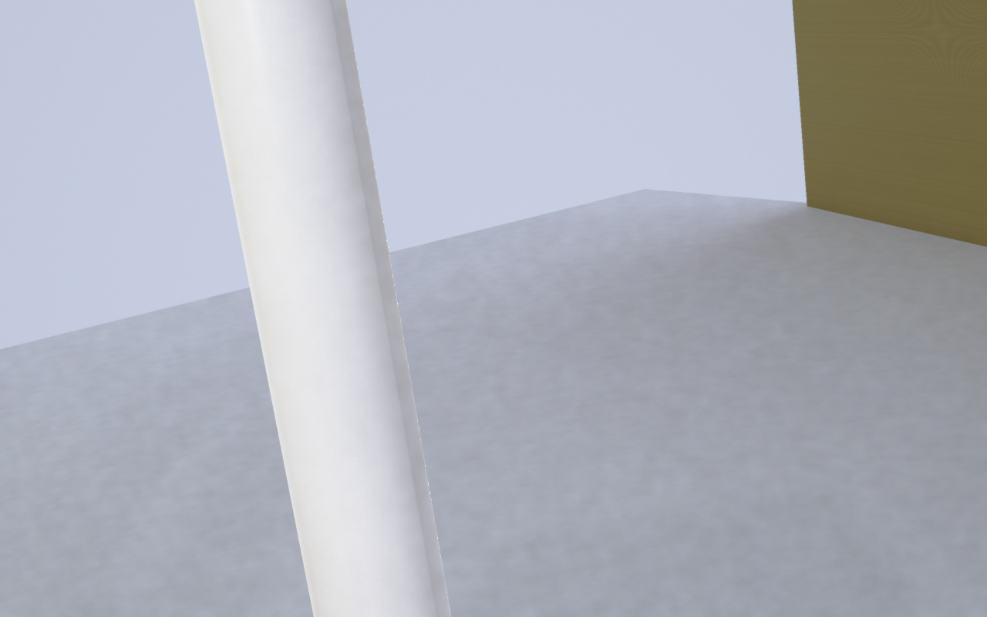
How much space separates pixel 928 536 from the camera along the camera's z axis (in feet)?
8.573

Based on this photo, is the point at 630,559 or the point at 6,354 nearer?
the point at 630,559

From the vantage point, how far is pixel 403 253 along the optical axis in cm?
600.4

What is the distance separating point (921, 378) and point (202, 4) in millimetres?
3363

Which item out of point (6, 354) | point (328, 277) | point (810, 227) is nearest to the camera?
point (328, 277)

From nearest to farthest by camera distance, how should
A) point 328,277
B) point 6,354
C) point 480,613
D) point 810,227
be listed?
point 328,277
point 480,613
point 6,354
point 810,227

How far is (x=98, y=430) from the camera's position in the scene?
397.3 cm

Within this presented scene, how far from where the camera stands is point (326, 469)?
1.270 feet

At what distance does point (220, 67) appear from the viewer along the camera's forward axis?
0.368 meters

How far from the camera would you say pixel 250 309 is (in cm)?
528.9

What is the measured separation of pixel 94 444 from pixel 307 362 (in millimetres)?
3643

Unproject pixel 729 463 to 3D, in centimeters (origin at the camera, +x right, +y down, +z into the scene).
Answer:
(53.0, 34.8, 310.3)

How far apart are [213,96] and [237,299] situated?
204.94 inches

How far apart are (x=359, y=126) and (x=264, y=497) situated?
297.6cm

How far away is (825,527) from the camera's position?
8.895 feet

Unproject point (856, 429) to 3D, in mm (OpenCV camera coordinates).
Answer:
(842, 282, 3212)

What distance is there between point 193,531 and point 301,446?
282.8 centimetres

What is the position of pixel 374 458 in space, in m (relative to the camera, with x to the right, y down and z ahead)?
(-0.033, 0.042, 0.387)

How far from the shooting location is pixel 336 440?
15.14 inches

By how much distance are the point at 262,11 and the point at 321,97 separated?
0.027 m

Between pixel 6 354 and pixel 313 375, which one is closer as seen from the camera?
pixel 313 375

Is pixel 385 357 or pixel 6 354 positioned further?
pixel 6 354

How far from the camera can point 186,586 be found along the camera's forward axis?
2819 mm
